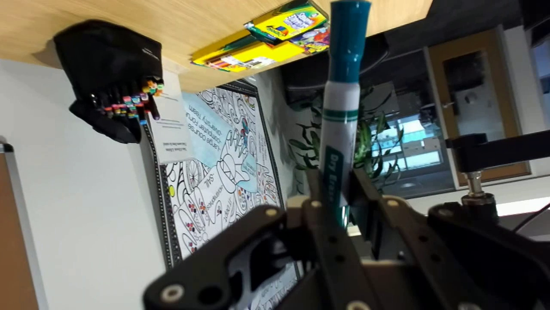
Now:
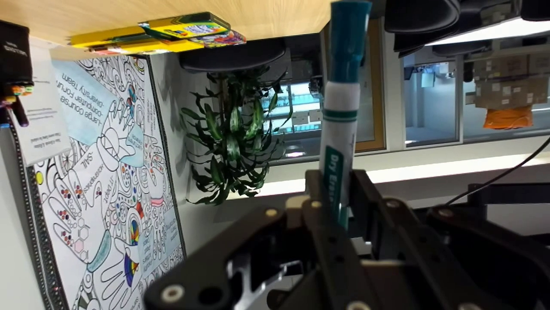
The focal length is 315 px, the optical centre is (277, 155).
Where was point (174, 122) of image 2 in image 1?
[283, 155]
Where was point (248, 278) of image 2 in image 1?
on the gripper
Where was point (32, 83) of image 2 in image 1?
[161, 82]
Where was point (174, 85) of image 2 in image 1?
[281, 121]
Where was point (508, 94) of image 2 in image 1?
out of view
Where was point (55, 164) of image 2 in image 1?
[183, 181]
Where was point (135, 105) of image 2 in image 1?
[248, 136]
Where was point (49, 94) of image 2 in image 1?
[177, 109]
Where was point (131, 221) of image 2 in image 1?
hidden
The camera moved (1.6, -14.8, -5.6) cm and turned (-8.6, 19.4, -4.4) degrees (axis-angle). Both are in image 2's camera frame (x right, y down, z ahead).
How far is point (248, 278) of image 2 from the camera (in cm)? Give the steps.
In image 1: it moves with the camera, so can't triangulate
Depth by eye: about 10.7 cm
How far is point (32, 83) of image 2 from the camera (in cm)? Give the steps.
In image 1: (161, 82)
Lens distortion: small
Corrected for the turn = (161, 82) rotated by (8.6, -19.4, 4.4) degrees = (14, -10)
Disparity in y = -10 - 83 = -93 px
Pixels from centre = -10 - 155 = -165 px
Depth = (focal length * move down - pixels from centre * move ahead) / disparity = (315 * (-14.8) - (-165) * (-5.6)) / (-93) = (-4662 - 924) / (-93) = -5586 / (-93) = 60.1 cm
